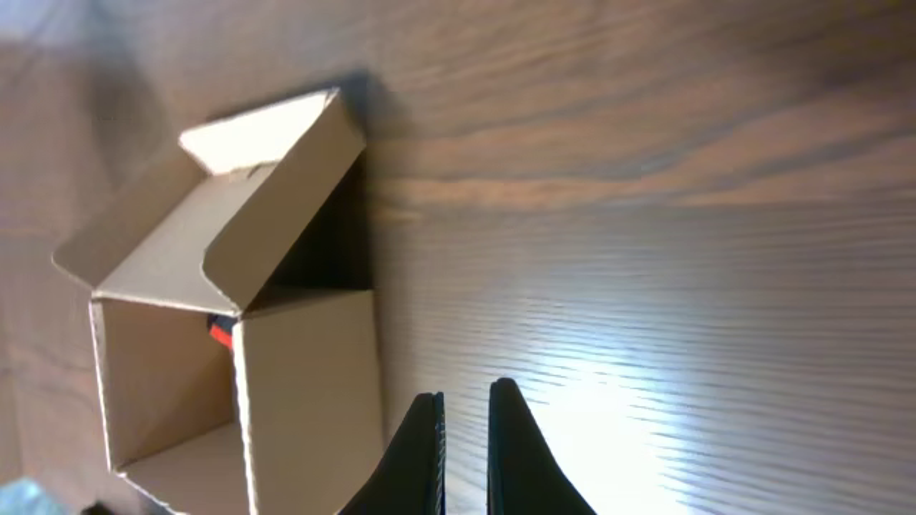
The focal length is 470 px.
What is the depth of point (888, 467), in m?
0.176
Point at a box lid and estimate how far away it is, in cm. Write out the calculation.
Position in the image: (186, 243)
Opposite edges: (128, 299), (341, 102)
Apparent size = sqrt((341 - 128)^2 + (299 - 102)^2) = 290 px
Real size: about 18.5 cm
Depth = focal length * real size / apparent size = 470 * 18.5 / 290 = 30.0 cm
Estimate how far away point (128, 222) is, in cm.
35.0
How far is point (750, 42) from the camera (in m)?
0.188
